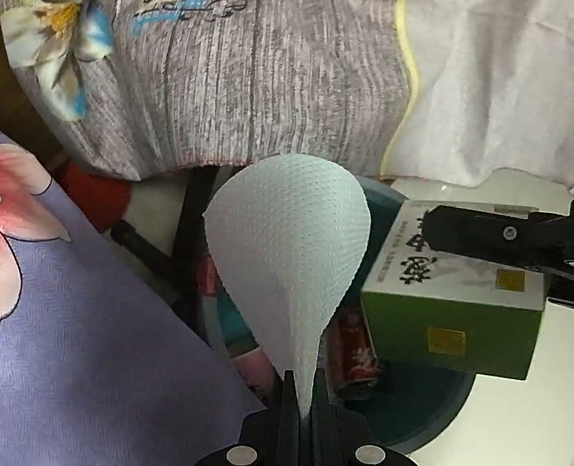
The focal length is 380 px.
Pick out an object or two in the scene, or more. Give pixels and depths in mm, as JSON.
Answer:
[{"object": "white tissue", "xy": [290, 264], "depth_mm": 123}]

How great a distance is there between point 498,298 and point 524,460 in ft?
2.820

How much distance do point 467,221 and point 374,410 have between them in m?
0.252

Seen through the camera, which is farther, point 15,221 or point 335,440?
point 15,221

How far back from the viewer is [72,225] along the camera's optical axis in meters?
0.204

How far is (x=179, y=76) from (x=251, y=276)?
239 mm

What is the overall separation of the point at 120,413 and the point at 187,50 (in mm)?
291

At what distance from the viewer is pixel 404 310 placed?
0.593 ft

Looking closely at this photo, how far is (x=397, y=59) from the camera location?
1.191 ft

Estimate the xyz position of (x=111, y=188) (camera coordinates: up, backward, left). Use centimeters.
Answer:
(8.9, -63.3, 31.7)

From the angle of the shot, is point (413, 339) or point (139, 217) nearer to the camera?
point (413, 339)

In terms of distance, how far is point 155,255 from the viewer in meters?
0.673

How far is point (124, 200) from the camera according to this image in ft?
2.275

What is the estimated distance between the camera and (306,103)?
31.7cm

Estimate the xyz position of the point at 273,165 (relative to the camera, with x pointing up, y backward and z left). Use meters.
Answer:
(0.025, -0.136, 0.005)

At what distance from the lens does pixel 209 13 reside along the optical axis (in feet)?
1.043

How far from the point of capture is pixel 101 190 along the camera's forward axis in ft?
2.017

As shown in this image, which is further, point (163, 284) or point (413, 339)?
point (163, 284)
